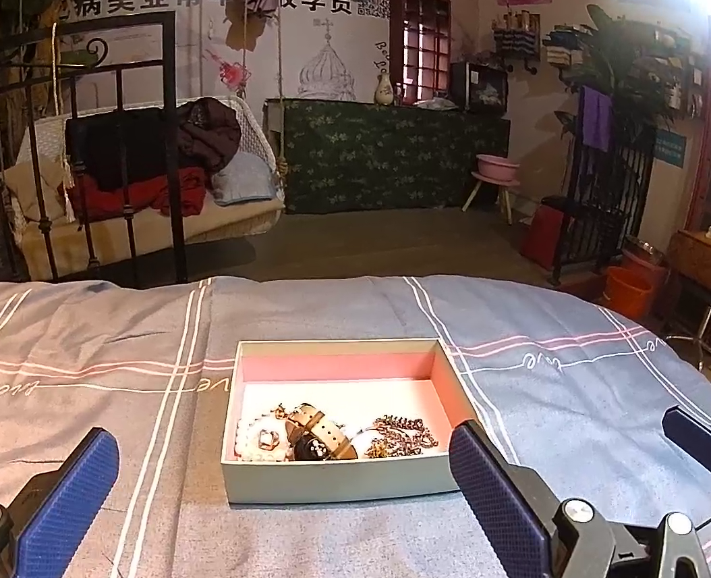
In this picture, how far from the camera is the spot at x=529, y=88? 2.88 meters
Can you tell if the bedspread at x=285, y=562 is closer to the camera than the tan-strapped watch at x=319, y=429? yes
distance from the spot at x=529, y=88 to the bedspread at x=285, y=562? 3.54 meters
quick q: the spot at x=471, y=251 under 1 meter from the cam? no
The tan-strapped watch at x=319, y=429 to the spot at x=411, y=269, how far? 1.77 meters
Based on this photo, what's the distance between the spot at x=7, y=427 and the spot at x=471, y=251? 2.29 meters
